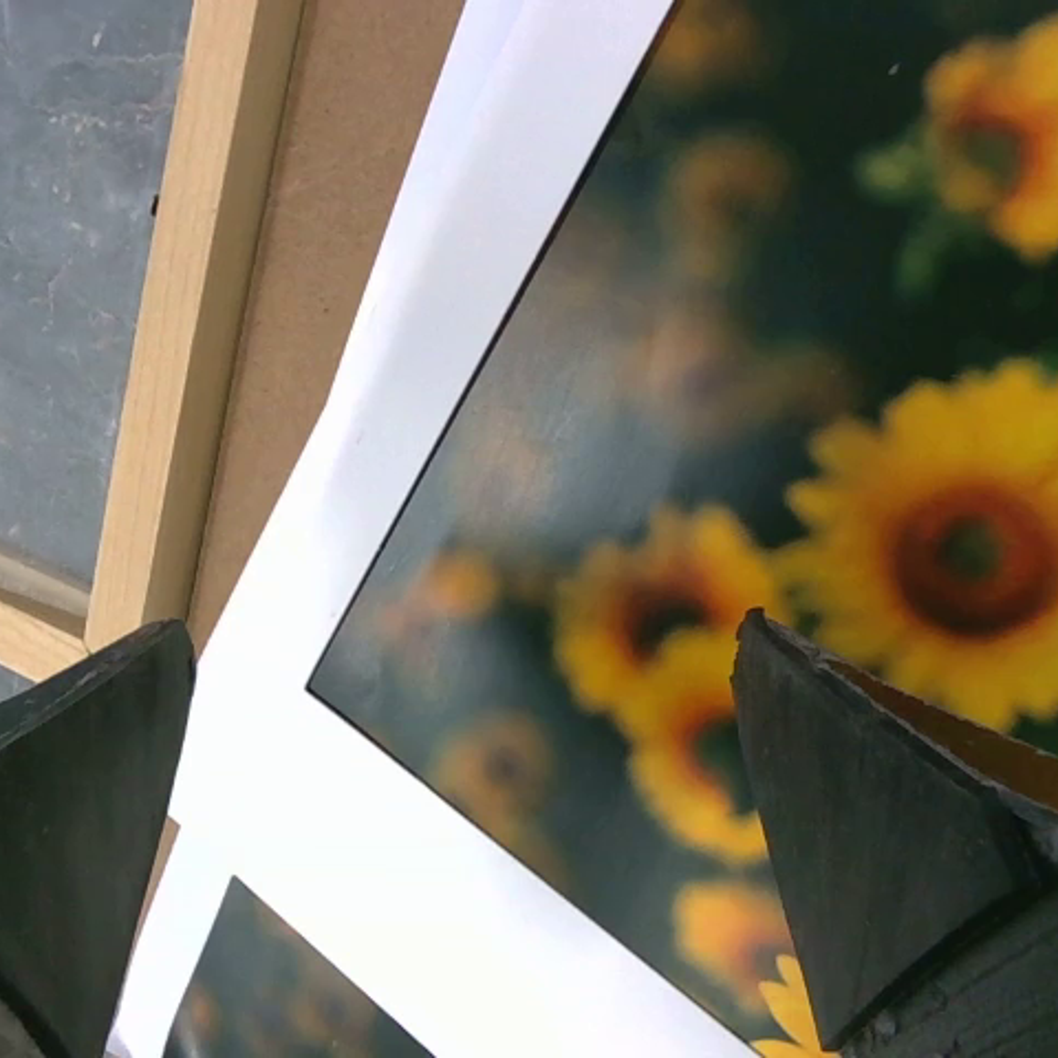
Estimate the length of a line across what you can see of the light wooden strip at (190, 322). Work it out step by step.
True span ~ 2.0 cm
Endpoints: (138, 313), (238, 331)
Span in the image = sqrt((238 - 138)**2 + (331 - 313)**2) = 102 px
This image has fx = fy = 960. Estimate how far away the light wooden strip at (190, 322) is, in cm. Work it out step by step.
Distance = focal length * true span / span in the image = 960 * 2.0 / 102 = 18.8 cm
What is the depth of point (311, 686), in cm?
20.1
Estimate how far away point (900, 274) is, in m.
0.148
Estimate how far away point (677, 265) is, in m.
0.161
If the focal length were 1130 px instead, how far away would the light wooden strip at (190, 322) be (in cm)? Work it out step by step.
Distance = focal length * true span / span in the image = 1130 * 2.0 / 102 = 22.2 cm
